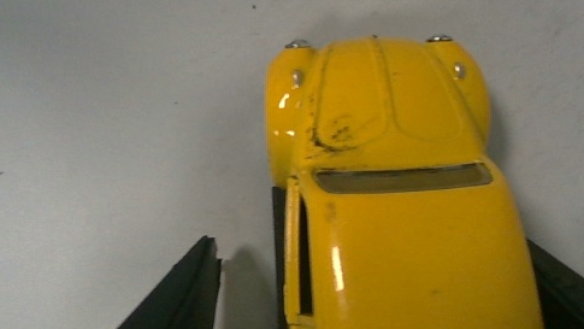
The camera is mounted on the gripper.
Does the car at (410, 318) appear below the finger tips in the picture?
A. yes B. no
A

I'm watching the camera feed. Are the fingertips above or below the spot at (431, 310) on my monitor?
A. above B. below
A

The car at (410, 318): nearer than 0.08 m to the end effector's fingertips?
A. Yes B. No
A

